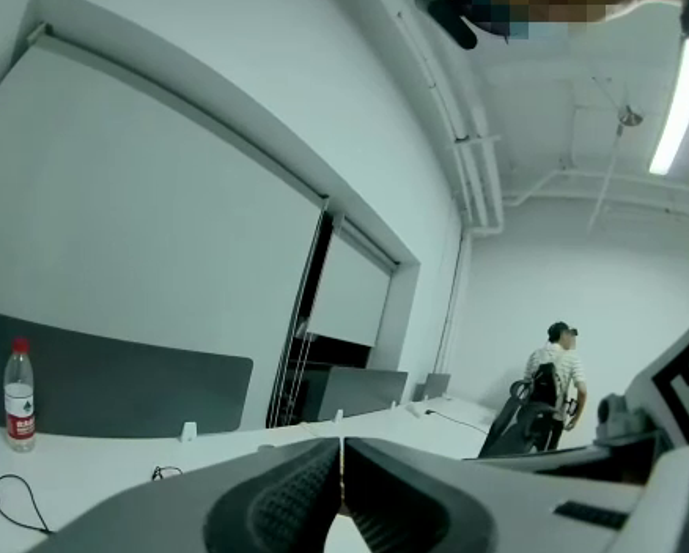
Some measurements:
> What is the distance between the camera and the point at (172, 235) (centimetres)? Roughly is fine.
about 62 centimetres
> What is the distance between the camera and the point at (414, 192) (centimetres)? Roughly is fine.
about 156 centimetres
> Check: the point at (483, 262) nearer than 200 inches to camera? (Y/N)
Y
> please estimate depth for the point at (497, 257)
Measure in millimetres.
about 2532 millimetres
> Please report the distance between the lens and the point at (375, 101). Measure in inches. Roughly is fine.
about 47 inches
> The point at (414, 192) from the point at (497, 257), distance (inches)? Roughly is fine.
about 66 inches
